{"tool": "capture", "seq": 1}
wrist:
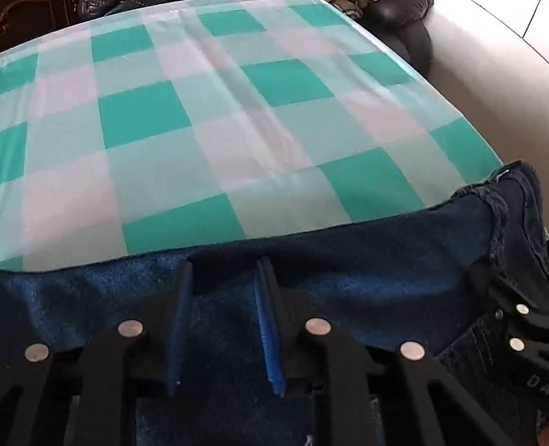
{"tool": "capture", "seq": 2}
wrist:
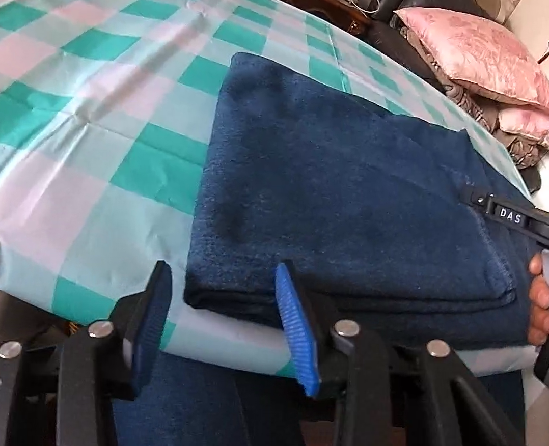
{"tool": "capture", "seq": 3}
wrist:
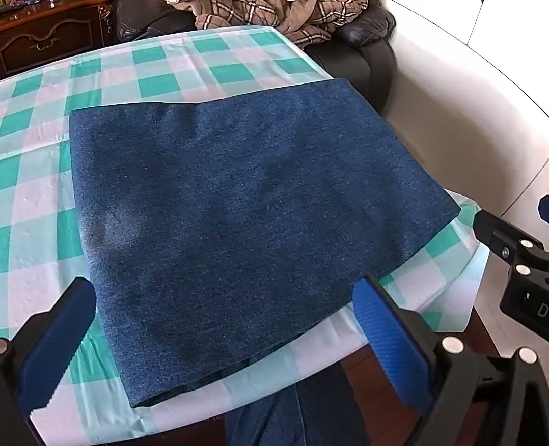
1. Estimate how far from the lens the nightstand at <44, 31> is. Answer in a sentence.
The nightstand at <44, 31> sits about 71.2 centimeters away.
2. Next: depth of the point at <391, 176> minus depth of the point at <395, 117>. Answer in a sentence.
That's about -80.0 centimeters.
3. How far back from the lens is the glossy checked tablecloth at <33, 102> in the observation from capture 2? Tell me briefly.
Roughly 14.4 centimeters.
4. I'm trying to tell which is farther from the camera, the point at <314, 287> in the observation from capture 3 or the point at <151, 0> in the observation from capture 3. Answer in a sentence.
It's the point at <151, 0> in the observation from capture 3.
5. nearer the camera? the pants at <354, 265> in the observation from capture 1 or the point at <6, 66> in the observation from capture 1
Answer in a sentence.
The pants at <354, 265> in the observation from capture 1 is closest.
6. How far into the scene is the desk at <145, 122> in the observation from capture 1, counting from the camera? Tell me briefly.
Roughly 17.4 centimeters.
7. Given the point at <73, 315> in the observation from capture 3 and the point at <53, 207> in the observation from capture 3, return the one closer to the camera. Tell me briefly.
Closer: the point at <73, 315> in the observation from capture 3
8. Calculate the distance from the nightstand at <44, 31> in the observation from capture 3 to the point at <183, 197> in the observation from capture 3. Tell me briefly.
105.6 centimeters or so.
